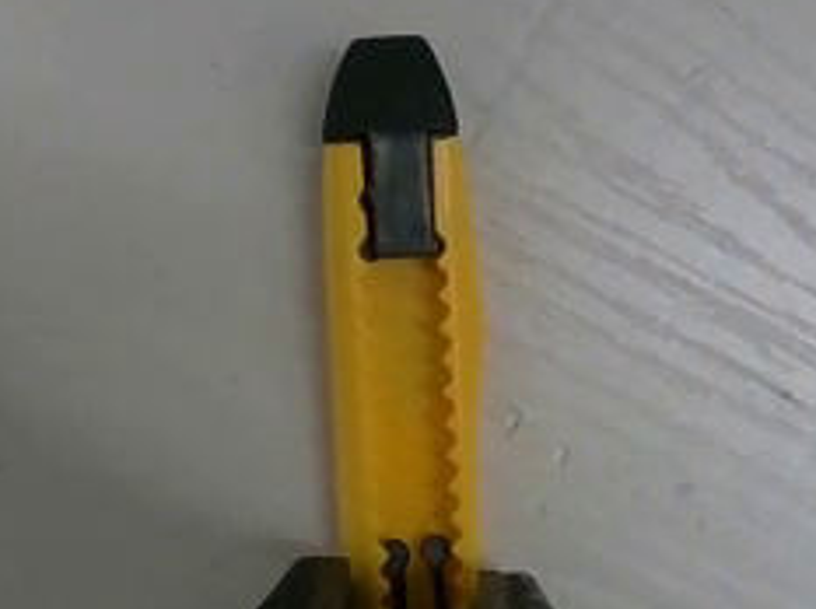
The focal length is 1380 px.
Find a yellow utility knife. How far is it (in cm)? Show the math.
Pixel: (397, 183)
Endpoints: (342, 510), (475, 503)
Apparent size = √((475 - 342)² + (510 - 503)²) = 133 px
Actual size ≈ 1.4 cm
Distance = focal length · actual size / apparent size = 1380 · 1.4 / 133 = 14.5 cm
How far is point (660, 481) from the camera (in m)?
0.154
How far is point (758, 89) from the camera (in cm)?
15.1
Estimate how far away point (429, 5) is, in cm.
14.7
